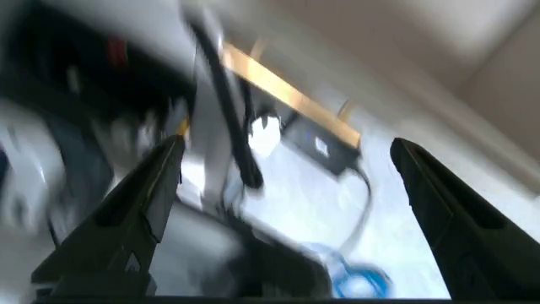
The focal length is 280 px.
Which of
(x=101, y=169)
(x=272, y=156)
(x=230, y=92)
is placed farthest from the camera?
(x=272, y=156)

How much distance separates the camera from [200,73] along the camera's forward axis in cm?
41.2

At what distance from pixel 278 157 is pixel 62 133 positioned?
0.552m

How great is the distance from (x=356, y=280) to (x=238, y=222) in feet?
2.930

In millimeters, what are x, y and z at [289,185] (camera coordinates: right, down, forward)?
(63, 97, 808)

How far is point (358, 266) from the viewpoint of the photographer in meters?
0.997

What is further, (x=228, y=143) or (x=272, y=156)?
(x=272, y=156)

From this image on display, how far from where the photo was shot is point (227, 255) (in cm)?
30.8

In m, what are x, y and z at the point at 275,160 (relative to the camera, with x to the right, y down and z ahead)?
(0.020, 0.024, 0.770)

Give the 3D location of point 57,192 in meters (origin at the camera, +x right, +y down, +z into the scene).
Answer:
(-0.224, 0.042, 0.290)

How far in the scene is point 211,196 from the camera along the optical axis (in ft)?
1.714

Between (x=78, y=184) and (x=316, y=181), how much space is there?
0.617 metres

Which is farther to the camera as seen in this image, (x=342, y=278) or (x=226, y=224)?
(x=342, y=278)

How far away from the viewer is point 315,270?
1.060 feet

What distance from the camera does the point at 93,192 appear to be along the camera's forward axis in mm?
287

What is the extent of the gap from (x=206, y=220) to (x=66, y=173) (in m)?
0.152

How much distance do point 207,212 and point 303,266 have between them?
129 millimetres

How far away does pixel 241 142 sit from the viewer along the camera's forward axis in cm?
48.3

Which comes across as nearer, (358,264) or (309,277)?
(309,277)

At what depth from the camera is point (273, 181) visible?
80.1cm

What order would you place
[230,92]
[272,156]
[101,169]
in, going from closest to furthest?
[101,169], [230,92], [272,156]

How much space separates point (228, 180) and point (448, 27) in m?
0.408

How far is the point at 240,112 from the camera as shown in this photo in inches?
18.02
